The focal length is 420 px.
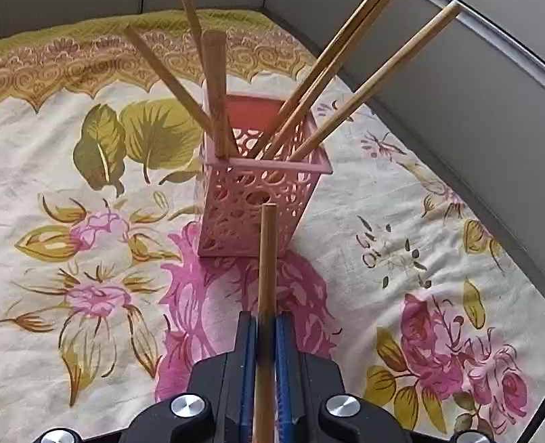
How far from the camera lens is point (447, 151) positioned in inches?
33.88

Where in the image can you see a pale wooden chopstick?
(266,424)

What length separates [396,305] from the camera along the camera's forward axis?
319mm

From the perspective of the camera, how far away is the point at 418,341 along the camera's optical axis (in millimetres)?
302

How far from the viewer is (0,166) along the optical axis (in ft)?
1.004

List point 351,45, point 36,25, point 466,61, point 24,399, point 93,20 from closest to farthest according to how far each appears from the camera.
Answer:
point 24,399 → point 351,45 → point 93,20 → point 466,61 → point 36,25

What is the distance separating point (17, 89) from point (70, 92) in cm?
6.2

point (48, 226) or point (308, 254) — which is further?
point (308, 254)

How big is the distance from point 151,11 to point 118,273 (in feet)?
3.225

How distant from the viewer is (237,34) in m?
0.535

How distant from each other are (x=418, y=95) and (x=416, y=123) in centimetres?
6.8

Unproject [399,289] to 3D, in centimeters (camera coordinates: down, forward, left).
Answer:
(5.6, 33.0, -10.4)

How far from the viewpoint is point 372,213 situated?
1.254 ft

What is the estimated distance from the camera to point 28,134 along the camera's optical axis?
336mm

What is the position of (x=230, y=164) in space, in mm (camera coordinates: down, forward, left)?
(-32, 234, 24)

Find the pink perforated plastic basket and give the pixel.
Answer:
(259,194)

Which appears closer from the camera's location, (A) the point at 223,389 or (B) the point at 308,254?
(A) the point at 223,389

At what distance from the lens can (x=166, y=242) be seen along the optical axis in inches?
12.23

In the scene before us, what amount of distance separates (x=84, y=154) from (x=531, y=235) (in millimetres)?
803
